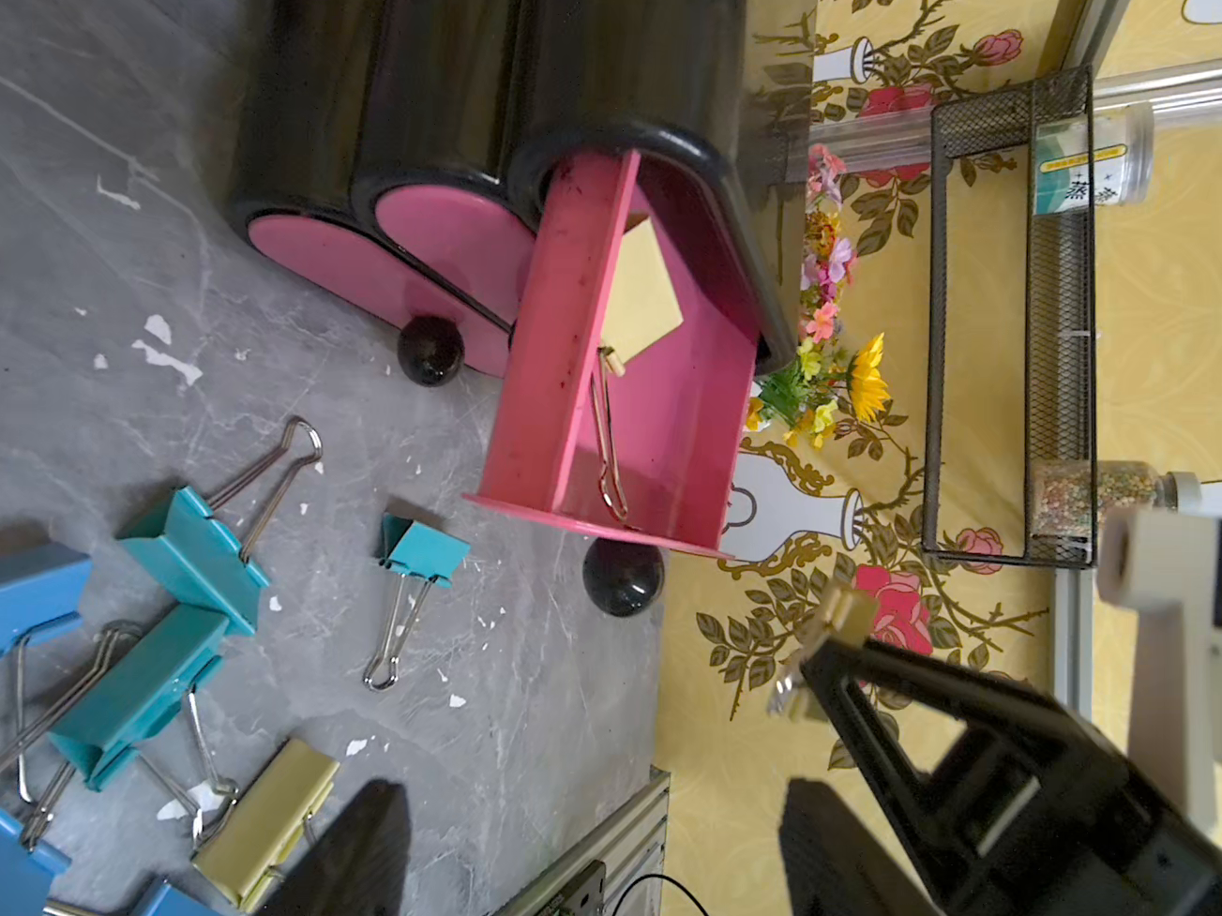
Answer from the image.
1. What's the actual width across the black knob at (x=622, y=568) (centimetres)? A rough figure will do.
3 centimetres
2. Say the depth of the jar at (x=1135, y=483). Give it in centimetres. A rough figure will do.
52 centimetres
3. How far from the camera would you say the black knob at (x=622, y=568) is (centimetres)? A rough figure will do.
22 centimetres
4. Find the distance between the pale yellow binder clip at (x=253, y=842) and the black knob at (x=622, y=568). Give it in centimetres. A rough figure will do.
17 centimetres
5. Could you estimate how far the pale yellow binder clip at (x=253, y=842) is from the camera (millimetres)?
234 millimetres
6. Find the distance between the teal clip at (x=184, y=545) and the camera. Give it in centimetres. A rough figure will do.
20 centimetres
